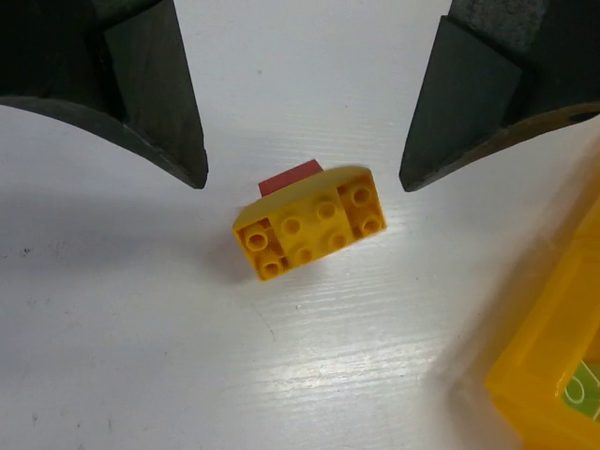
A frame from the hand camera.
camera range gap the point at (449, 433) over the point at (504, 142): 9.4 cm
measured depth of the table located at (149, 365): 16.2 cm
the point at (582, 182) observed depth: 28.3 cm
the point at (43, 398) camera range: 14.8 cm
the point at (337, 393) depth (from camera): 18.1 cm
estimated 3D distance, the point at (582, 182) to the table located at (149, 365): 32.8 cm
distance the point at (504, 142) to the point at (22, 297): 19.0 cm
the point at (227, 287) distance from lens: 18.3 cm
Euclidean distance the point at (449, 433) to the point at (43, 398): 19.1 cm
